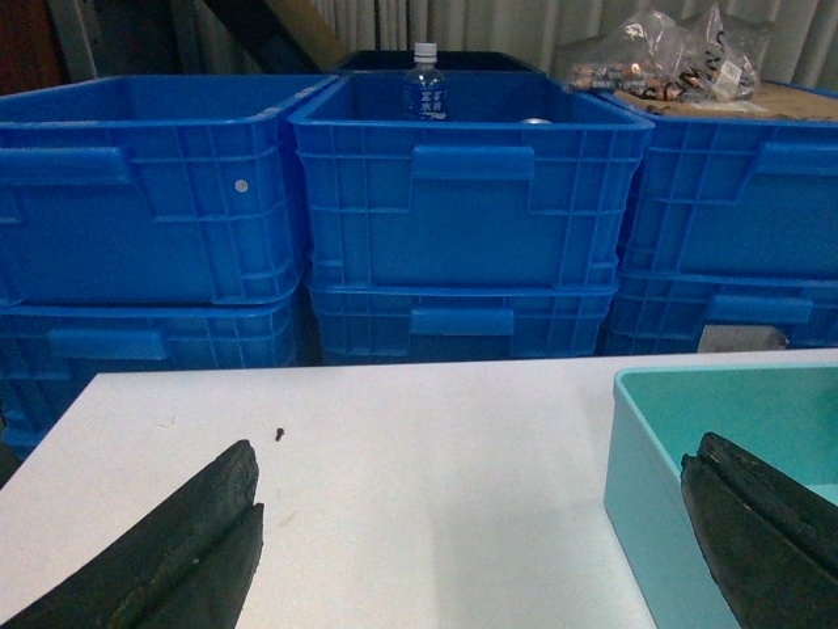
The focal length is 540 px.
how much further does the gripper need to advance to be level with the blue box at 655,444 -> Around 11.9 cm forward.
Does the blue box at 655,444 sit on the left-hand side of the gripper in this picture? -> No.
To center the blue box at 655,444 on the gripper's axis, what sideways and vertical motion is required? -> You'd move 10.3 cm right and 11.1 cm down.
